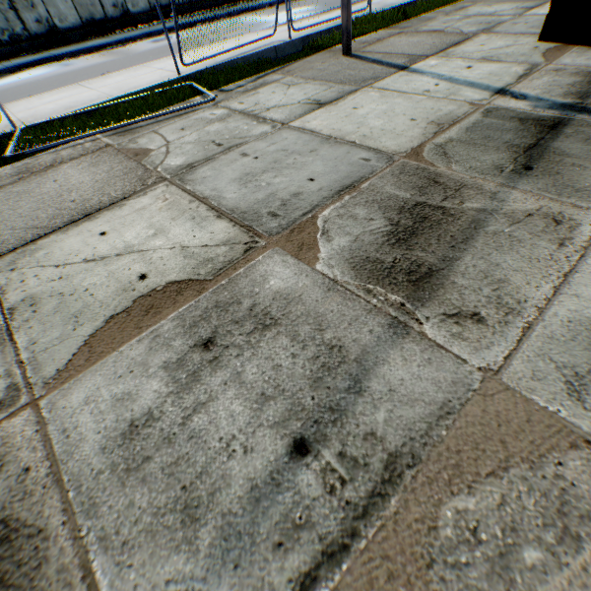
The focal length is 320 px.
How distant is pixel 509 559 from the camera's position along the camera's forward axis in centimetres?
122

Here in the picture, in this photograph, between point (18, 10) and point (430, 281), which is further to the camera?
point (18, 10)

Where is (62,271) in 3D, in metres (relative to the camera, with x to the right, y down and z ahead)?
(-2.14, -0.22, 2.94)

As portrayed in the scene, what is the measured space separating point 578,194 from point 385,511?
3078 mm

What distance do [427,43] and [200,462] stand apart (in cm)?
918

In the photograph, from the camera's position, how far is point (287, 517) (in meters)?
1.42

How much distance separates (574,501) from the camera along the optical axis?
1315 millimetres

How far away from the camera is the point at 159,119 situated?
5.73 m

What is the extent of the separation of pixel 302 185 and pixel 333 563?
315cm

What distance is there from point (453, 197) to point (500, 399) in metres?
1.99

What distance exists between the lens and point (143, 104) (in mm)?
6598

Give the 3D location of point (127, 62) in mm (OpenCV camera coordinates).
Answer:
(-6076, -8434, 11560)

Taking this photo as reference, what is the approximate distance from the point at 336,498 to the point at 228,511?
0.51 metres

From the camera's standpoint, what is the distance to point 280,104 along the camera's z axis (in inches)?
214

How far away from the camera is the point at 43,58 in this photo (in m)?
13.7

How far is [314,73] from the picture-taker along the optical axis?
656 centimetres

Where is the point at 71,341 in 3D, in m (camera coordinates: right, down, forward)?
(-1.64, 0.33, 2.33)

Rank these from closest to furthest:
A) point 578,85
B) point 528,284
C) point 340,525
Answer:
point 340,525 → point 528,284 → point 578,85

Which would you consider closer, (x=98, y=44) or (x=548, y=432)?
(x=548, y=432)

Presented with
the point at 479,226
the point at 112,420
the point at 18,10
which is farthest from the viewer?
the point at 18,10

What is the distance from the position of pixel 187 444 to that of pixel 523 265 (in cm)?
251

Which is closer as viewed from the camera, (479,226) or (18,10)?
(479,226)

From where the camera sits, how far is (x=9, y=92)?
412 inches
